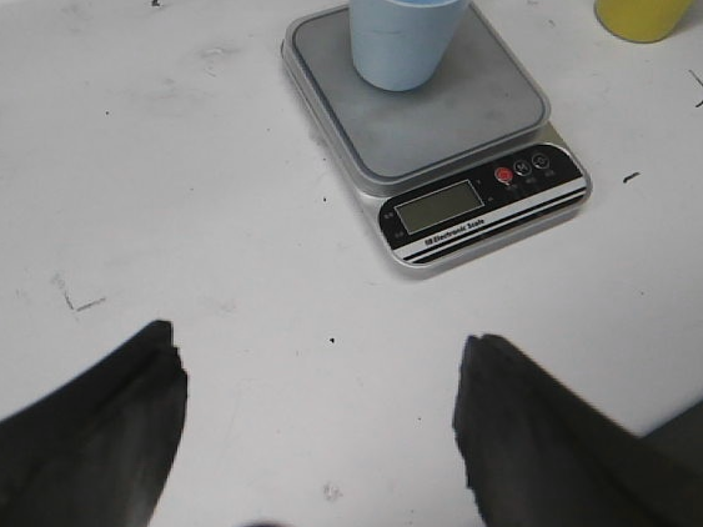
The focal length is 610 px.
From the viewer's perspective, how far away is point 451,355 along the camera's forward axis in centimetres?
36.5

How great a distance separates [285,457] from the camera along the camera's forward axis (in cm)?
33.3

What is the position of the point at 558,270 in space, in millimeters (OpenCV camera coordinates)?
(131, 4, 395)

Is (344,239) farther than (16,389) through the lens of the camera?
Yes

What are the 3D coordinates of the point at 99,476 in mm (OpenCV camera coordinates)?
(-34, 28, 83)

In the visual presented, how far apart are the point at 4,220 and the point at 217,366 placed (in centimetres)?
16.6

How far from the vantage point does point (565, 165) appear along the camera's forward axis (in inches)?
15.91

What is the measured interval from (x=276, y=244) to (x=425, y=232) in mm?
93

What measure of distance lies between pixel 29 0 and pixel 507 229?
39.3 centimetres

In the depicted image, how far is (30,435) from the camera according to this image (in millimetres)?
75

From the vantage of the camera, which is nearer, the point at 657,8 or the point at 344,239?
the point at 344,239

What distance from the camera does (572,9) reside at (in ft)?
1.634

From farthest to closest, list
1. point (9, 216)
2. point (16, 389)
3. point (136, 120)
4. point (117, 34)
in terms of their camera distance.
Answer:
1. point (117, 34)
2. point (136, 120)
3. point (9, 216)
4. point (16, 389)

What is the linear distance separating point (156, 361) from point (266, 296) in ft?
0.885

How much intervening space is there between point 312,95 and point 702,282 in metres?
0.276

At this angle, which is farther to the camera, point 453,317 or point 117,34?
point 117,34

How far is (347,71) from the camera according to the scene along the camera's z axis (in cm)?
40.1

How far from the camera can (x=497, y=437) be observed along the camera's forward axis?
0.337 ft

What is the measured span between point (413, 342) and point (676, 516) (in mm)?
299

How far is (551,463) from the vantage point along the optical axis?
0.087 m

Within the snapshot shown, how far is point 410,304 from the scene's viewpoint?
0.376m

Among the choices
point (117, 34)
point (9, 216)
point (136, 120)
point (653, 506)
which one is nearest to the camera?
point (653, 506)

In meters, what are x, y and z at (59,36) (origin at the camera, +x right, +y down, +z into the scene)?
(-0.216, -0.167, 0.442)
